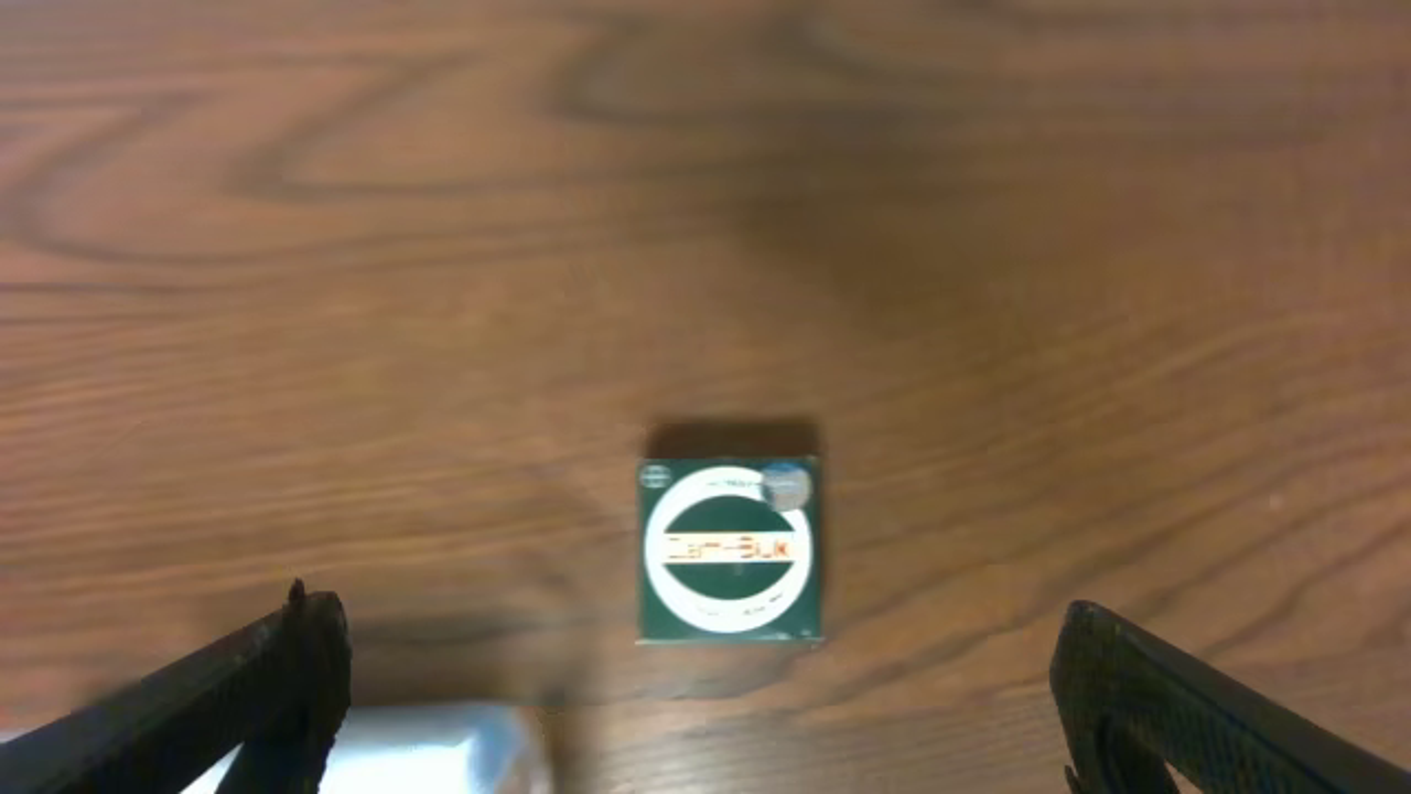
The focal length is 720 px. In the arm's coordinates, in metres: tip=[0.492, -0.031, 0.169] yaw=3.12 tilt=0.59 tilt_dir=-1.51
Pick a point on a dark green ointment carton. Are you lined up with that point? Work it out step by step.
Dark green ointment carton: pixel (728, 508)
Spot straight below the gripper: (722, 567)
Offset right in the image ≈ 0.002 m
Offset up in the image ≈ 0.020 m
Image right, in the arm's axes = (cos(yaw), sin(yaw)) = (cos(3.12), sin(3.12)) = (-1.000, 0.022)
Image up, in the arm's axes = (-sin(yaw), cos(yaw)) = (-0.022, -1.000)
Move = offset right × image right + offset up × image up = 0.002 × (-1.000, 0.022) + 0.020 × (-0.022, -1.000) = (-0.002, -0.020) m
Goal = tip + move = (0.492, -0.031) + (-0.002, -0.020) = (0.490, -0.051) m
Length of the move = √((-0.002)² + (-0.020)²) = 0.02010 m
Lined up (within 0.02 m)? 0.02010 ≥ 0.02, so no
